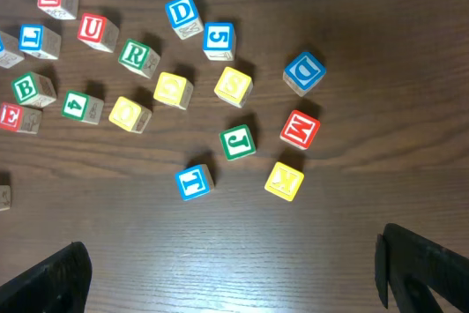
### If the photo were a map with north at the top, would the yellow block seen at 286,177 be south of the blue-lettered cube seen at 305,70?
Yes

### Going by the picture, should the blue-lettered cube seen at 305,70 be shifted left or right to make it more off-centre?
Right

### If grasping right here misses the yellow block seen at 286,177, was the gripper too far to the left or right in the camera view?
Left

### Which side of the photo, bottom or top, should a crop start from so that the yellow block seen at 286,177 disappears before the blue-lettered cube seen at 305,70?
Bottom

